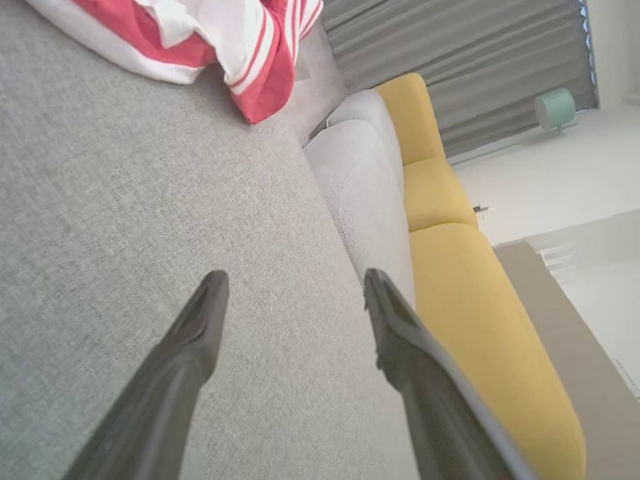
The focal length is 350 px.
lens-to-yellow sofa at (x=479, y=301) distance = 3.7 ft.
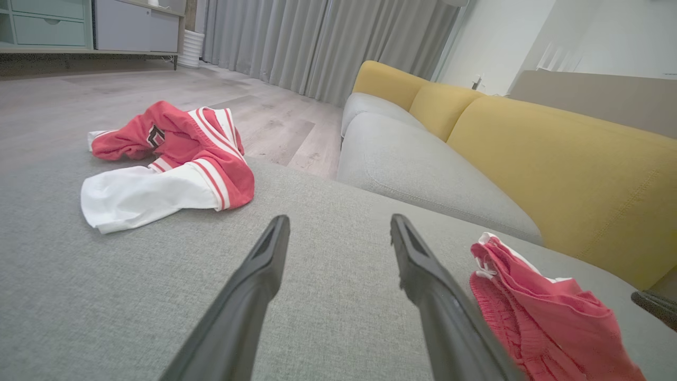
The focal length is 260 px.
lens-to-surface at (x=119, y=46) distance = 5.7 ft.
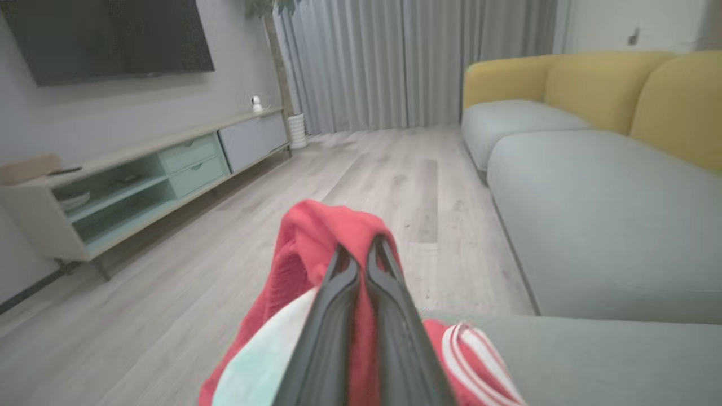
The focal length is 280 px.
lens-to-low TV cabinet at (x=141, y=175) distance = 5.1 ft.
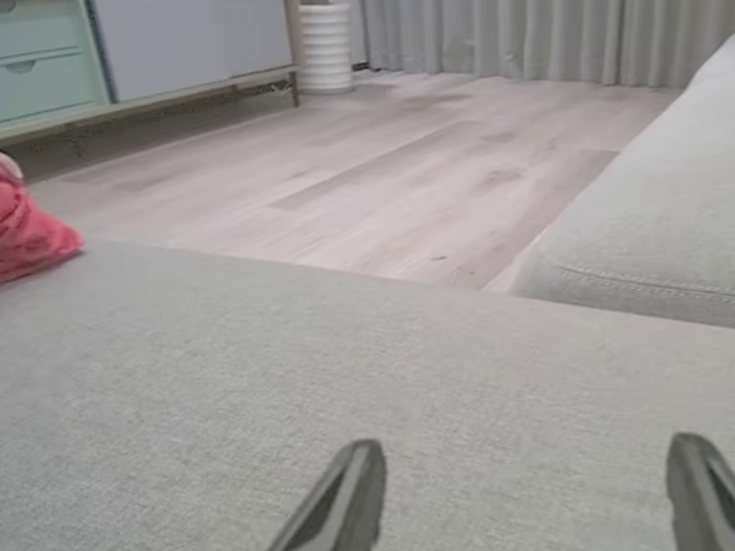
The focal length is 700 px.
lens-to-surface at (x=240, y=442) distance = 0.9 ft.
